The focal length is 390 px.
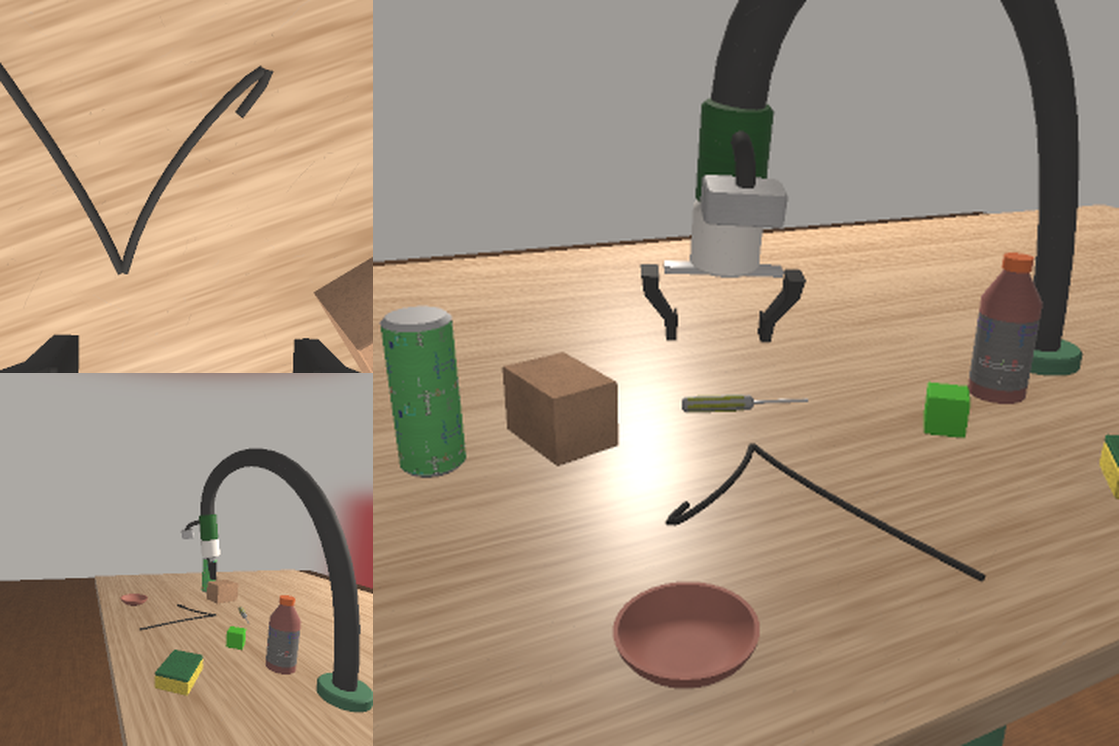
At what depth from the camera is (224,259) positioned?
241mm

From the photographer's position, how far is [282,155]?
23.1 centimetres

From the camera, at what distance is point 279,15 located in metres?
0.217

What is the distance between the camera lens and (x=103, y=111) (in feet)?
0.734

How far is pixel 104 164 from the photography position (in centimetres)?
22.9

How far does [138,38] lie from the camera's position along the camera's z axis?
217 millimetres

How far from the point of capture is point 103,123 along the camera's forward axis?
0.225m

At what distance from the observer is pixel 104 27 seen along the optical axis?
216 millimetres
